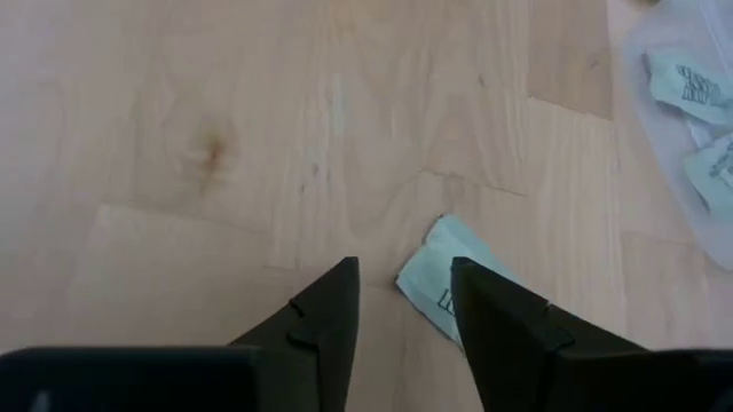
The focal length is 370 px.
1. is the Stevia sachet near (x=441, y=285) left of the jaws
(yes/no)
No
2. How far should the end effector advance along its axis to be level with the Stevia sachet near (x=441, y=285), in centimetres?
1.2 centimetres
